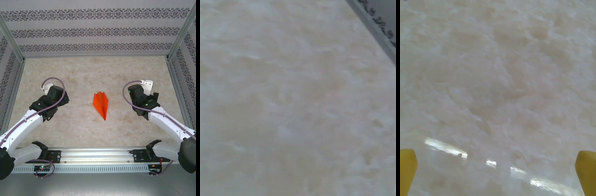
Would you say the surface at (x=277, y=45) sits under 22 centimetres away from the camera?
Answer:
No.
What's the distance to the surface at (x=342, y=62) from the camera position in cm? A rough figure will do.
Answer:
~38 centimetres.
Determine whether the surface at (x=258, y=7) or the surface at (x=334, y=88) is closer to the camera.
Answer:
The surface at (x=334, y=88).
